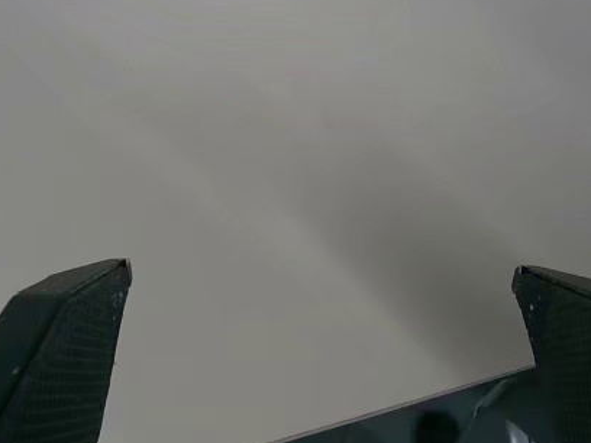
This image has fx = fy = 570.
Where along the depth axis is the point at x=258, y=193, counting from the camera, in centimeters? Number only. 19.3
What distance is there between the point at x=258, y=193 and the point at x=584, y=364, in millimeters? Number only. 129
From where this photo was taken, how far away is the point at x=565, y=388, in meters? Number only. 0.086
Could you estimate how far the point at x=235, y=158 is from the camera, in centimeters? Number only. 19.8
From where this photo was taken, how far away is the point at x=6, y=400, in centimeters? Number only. 5.9
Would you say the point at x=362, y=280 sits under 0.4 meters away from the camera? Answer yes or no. yes
